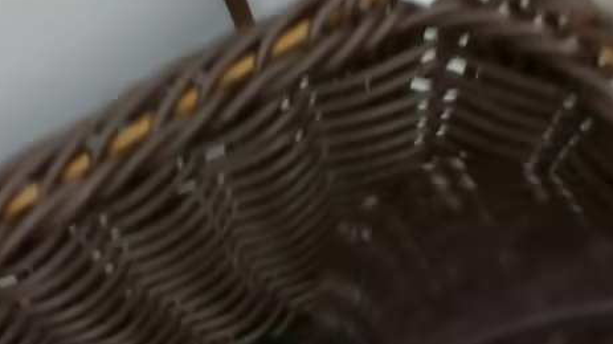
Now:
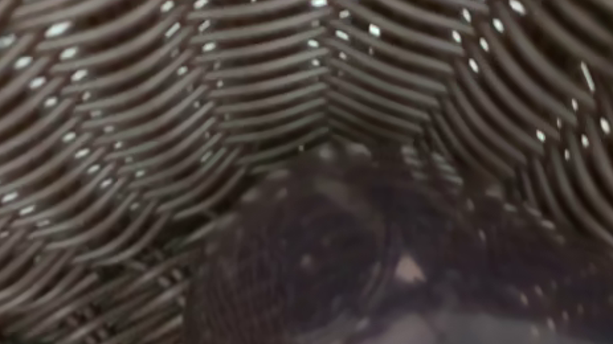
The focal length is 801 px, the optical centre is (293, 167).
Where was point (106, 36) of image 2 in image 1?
[260, 179]
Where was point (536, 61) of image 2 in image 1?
[594, 184]
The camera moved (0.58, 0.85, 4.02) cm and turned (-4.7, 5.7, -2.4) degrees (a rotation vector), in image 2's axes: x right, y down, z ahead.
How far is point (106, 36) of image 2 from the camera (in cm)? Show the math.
Same point in image 1: (260, 179)
Lens distortion: small
Without the rotation = (260, 179) rotated by (4.7, -5.7, 2.4) degrees = (180, 110)
Shift in x = 180 − 106 = 74 px
Pixels from centre = 180 − 293 = -113 px
Depth = (focal length × move right − pixels from centre × move ahead) ÷ shift = (801 × 0.58 − (-113) × 4.02) ÷ 74 = (464.58 − (-454.26)) ÷ 74 = 918.84 ÷ 74 = 12.4 cm
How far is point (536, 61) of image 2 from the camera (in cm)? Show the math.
Same point in image 1: (594, 184)
Lens distortion: small
Without the rotation = (594, 184) rotated by (4.7, -5.7, 2.4) degrees = (507, 129)
Shift in y = 129 − 61 = 68 px
Pixels from centre = 129 − 167 = -38 px
Depth = (focal length × move down − pixels from centre × move ahead) ÷ shift = (801 × 0.85 − (-38) × 4.02) ÷ 68 = (680.85 − (-152.76)) ÷ 68 = 833.61 ÷ 68 = 12.3 cm
